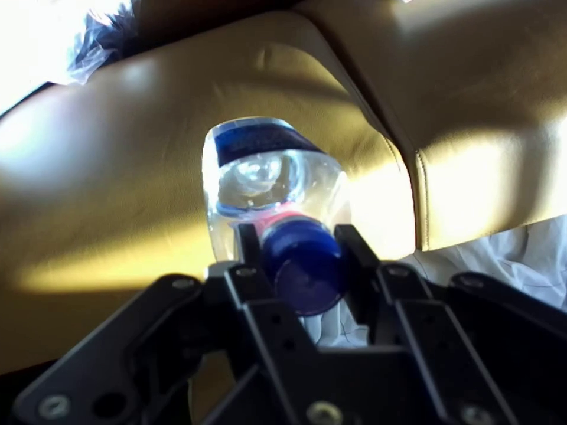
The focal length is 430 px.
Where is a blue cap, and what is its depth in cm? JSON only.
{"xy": [300, 247], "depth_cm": 14.6}
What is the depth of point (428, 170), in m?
0.456
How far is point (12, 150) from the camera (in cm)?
57.3
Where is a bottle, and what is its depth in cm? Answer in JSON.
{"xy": [274, 182], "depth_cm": 17.9}
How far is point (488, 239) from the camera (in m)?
0.682
